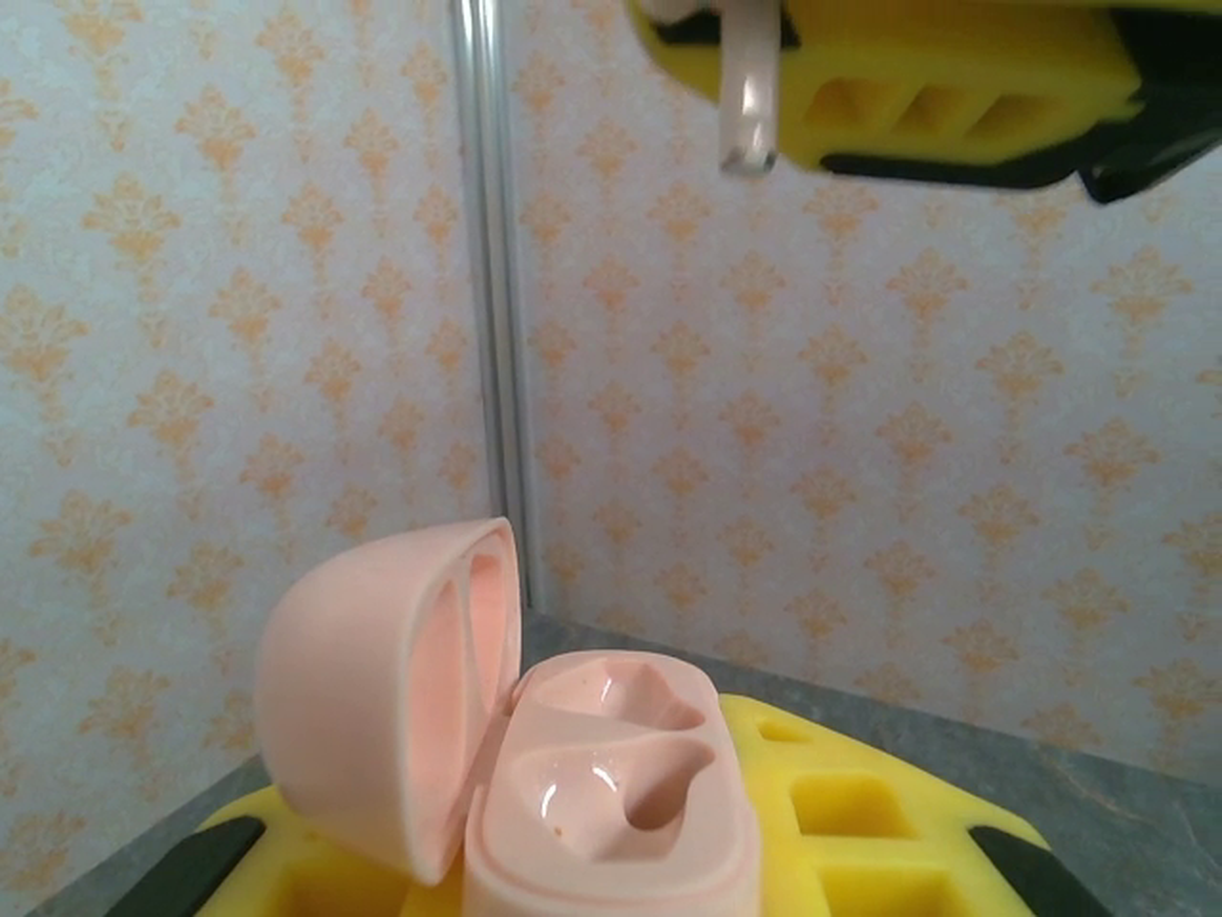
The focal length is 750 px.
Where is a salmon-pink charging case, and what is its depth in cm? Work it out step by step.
Position in the image: (583, 782)
Endpoints: (256, 718), (720, 718)
Size in pixels = 720 - 256 = 464 px
Real size ≈ 4.2 cm
Distance = focal length * real size / size in pixels = 750 * 4.2 / 464 = 6.8 cm
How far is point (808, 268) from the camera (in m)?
0.631
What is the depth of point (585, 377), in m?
0.768
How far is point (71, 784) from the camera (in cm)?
47.8
